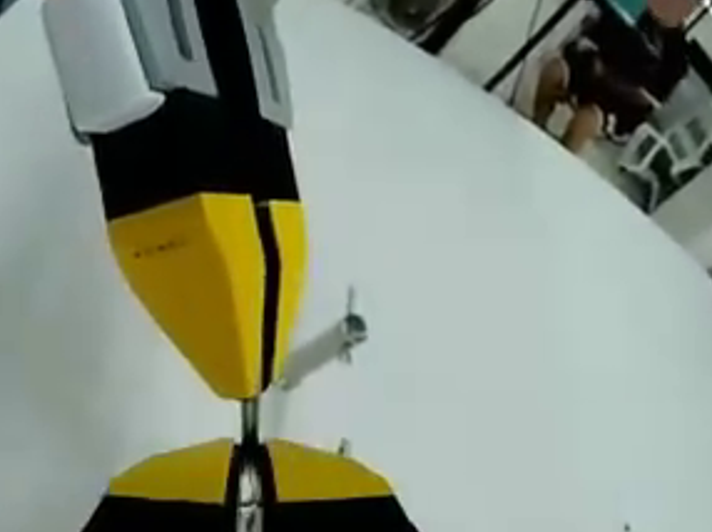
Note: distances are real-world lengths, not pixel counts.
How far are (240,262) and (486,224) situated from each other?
1.216ft

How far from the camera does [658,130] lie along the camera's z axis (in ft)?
7.05

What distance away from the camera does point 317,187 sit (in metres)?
0.34

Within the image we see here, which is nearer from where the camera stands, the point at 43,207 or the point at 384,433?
the point at 43,207

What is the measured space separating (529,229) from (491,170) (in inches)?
2.70

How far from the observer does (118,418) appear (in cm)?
20.2

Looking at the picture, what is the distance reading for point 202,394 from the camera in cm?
23.2

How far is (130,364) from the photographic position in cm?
21.7

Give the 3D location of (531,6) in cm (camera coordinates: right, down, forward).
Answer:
(75.3, -98.3, 184.5)

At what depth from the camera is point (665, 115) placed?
209.6cm

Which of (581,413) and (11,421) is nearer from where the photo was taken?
(11,421)

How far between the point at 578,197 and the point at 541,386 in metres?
0.31

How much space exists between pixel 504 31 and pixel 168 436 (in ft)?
7.01

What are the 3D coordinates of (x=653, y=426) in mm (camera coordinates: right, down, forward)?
(326, 173, 482)

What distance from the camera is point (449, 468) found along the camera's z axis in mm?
298

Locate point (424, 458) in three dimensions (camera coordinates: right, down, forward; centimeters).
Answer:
(4.4, 11.0, 29.0)

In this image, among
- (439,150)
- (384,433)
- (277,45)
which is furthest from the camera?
(439,150)

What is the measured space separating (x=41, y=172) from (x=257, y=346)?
19.2 cm

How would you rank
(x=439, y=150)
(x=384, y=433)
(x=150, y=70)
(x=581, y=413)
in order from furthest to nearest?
1. (x=439, y=150)
2. (x=581, y=413)
3. (x=384, y=433)
4. (x=150, y=70)

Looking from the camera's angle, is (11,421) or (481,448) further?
(481,448)

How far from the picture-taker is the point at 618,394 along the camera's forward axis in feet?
1.51

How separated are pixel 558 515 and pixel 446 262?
21.0cm

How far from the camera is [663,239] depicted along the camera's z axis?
2.579ft
